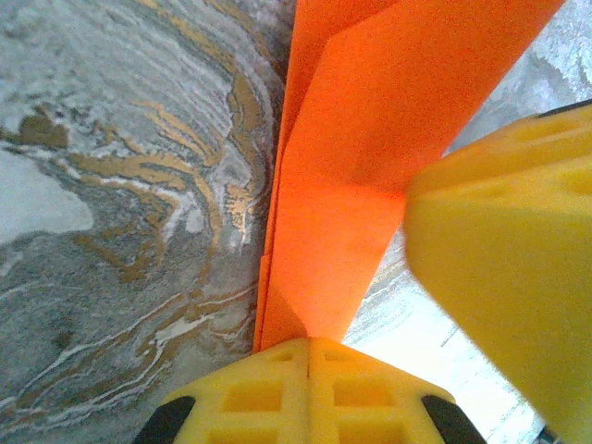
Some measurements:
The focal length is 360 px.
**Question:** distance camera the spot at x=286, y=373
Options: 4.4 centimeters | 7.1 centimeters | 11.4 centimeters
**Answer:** 7.1 centimeters

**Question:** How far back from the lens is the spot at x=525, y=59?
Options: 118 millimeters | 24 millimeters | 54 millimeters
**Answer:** 118 millimeters

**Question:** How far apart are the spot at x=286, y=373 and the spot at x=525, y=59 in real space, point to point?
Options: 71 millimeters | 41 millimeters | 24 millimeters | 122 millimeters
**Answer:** 122 millimeters

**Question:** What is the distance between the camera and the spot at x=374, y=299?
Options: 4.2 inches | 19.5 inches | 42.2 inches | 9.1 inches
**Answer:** 4.2 inches

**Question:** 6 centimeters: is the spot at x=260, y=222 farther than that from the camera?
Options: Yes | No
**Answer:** Yes

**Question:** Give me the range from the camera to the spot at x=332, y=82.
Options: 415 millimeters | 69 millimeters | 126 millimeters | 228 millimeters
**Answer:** 69 millimeters

